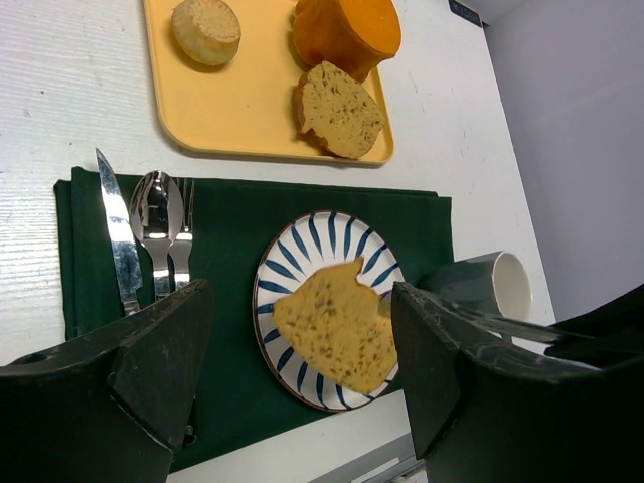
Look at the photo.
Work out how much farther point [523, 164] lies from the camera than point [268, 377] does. ~45.2 centimetres.
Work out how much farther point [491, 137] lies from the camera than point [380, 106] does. ~18.3 centimetres.
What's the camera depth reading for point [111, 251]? ~29.7 centimetres.
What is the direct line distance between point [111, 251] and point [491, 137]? ~67.1 centimetres.
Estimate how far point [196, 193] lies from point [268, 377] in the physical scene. ~17.5 centimetres.
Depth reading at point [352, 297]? ~31.2 centimetres.
